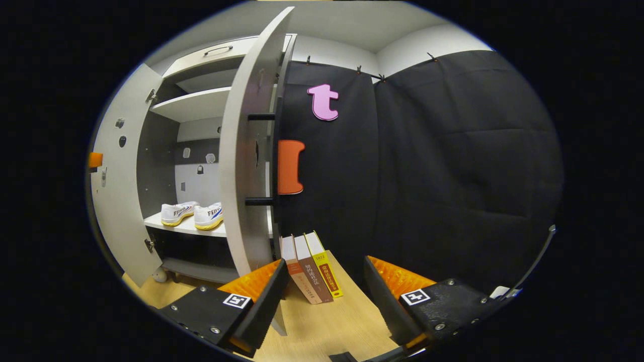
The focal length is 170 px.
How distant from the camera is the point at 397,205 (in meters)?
0.93

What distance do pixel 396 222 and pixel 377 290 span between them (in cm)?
93.9

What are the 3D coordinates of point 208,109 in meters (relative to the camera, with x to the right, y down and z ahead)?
(-0.458, -0.342, 0.446)

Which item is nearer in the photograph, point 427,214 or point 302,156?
point 427,214

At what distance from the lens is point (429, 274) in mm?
623

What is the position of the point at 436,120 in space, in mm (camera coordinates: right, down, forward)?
(627, -405, 645)

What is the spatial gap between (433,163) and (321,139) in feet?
2.23

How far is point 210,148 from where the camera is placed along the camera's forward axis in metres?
0.56

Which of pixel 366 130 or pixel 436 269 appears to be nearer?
pixel 436 269

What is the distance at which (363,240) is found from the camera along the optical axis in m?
1.04

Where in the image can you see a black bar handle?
[261,159]

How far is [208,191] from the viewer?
0.58m

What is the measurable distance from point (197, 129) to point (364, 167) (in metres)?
0.99

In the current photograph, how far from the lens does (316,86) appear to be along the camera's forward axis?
0.91m

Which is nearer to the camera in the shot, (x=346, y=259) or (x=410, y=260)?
(x=410, y=260)

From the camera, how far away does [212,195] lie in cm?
58.7

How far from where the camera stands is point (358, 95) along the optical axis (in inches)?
38.45

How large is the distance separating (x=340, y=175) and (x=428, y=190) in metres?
0.54
